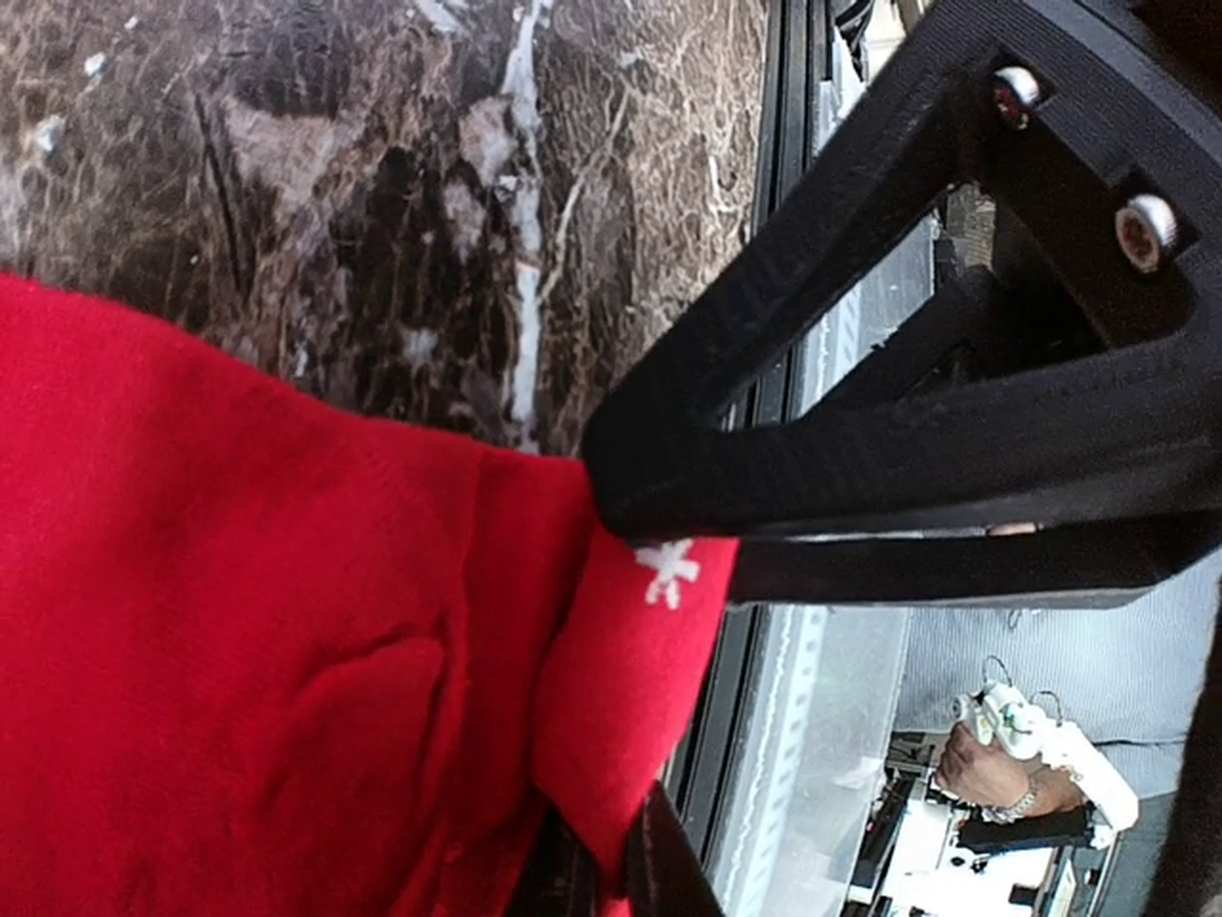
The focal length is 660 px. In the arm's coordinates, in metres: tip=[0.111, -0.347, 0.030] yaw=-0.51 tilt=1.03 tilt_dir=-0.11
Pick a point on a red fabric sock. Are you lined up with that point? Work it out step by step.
Red fabric sock: pixel (319, 644)
Spot straight below the gripper: (516, 769)
Gap right in the picture ≈ -0.040 m
Gap up in the picture ≈ 0.037 m
Picture right, in the arm's axes = (cos(yaw), sin(yaw)) = (cos(-0.51), sin(-0.51)) = (0.873, -0.488)
Picture up, in the arm's axes = (-sin(yaw), cos(yaw)) = (0.488, 0.873)
Move = gap right × picture right + gap up × picture up = -0.040 × (0.873, -0.488) + 0.037 × (0.488, 0.873) = (-0.017, 0.052) m
Goal = tip + move = (0.111, -0.347) + (-0.017, 0.052) = (0.094, -0.295) m
Distance to move = √((-0.017)² + 0.052²) = 0.055 m
Lined up (within 0.02 m)? 0.055 ≥ 0.02, so no
